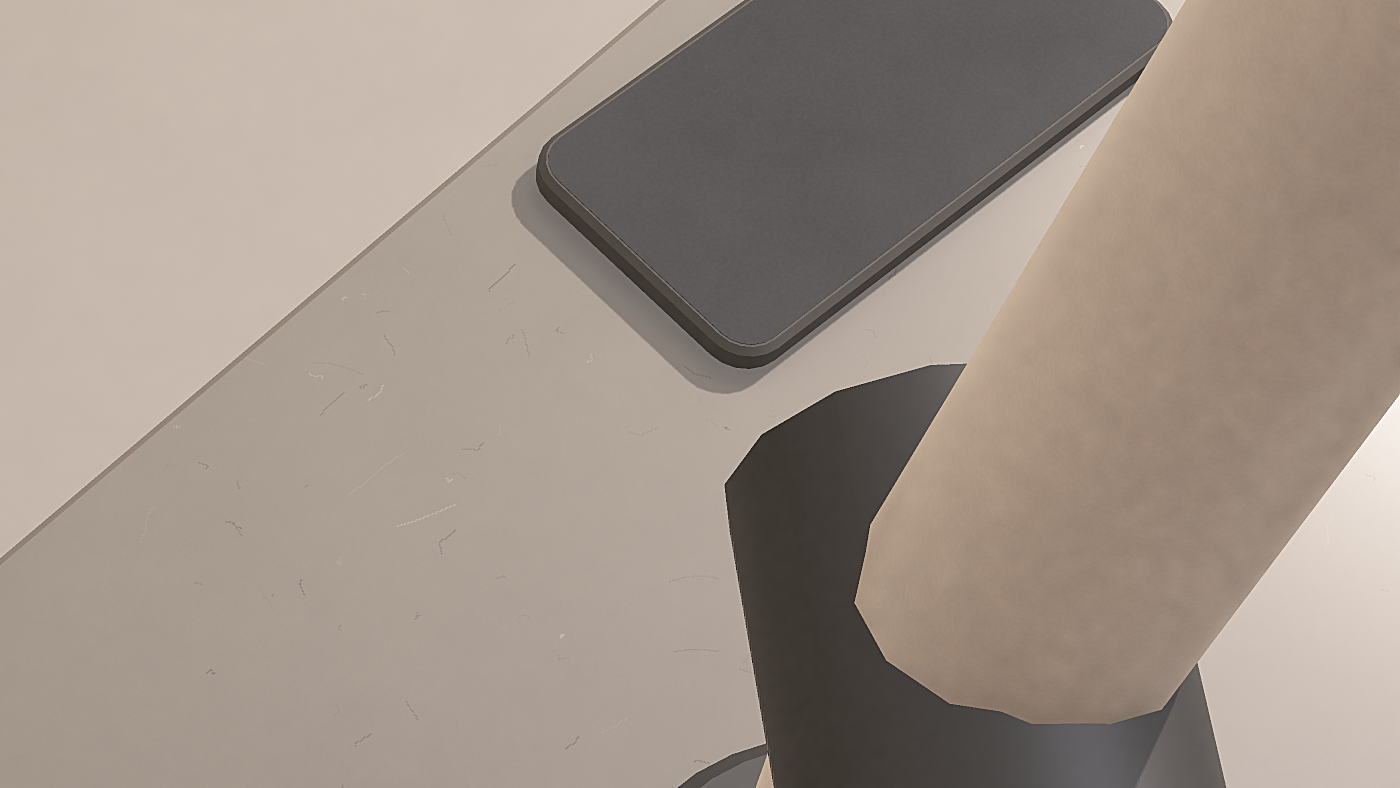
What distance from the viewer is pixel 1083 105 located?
996 mm

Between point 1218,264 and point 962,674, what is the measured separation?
11.5cm

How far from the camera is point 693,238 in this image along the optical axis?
3.149 ft

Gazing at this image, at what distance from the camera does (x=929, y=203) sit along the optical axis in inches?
38.36

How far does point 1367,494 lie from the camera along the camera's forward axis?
0.961 meters

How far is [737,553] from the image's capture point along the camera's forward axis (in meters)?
0.756

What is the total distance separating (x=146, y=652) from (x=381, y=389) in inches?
3.20

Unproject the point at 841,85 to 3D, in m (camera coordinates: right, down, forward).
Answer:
(0.032, -0.069, 0.988)

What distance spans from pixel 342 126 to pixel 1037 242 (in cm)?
98.5

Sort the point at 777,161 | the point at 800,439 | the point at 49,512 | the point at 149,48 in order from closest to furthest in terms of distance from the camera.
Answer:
1. the point at 800,439
2. the point at 777,161
3. the point at 49,512
4. the point at 149,48

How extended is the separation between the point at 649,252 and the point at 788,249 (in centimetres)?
3.1

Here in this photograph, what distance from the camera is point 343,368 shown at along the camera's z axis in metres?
0.938

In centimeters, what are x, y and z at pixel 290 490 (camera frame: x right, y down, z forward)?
(-8.6, 2.0, 92.0)

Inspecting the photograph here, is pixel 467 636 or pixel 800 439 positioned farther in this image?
pixel 467 636

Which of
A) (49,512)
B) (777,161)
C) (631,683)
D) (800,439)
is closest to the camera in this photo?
(800,439)

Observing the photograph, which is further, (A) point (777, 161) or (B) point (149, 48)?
(B) point (149, 48)

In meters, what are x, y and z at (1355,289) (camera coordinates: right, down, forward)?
(0.090, -0.014, 0.605)

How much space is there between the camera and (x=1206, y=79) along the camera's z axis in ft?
1.967

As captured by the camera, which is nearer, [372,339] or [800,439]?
[800,439]

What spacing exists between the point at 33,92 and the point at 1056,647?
1293 mm

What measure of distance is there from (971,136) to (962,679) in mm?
301

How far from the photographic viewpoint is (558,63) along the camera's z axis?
1.973m

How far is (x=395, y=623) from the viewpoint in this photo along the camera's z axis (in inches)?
35.71
